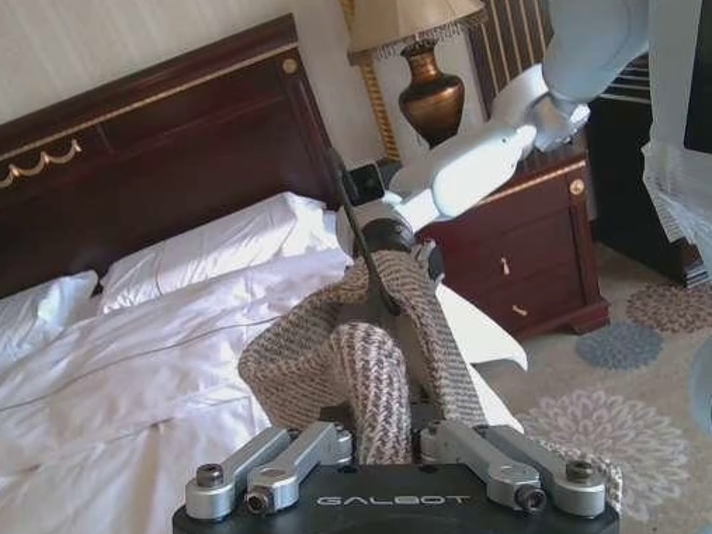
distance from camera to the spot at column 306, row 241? 160.5 centimetres
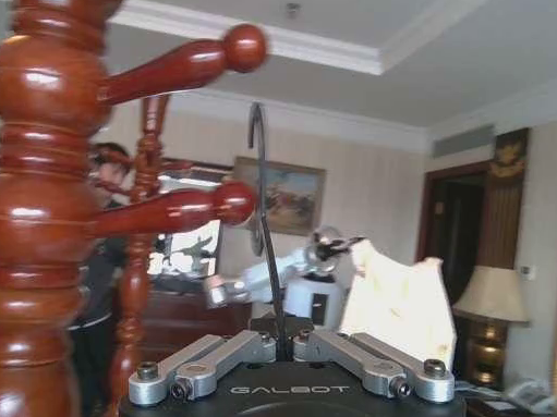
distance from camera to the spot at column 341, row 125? 392.0 centimetres
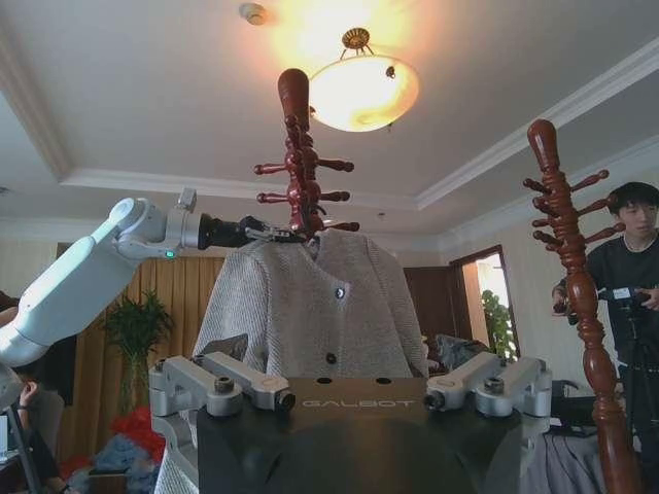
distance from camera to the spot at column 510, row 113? 292.0 centimetres
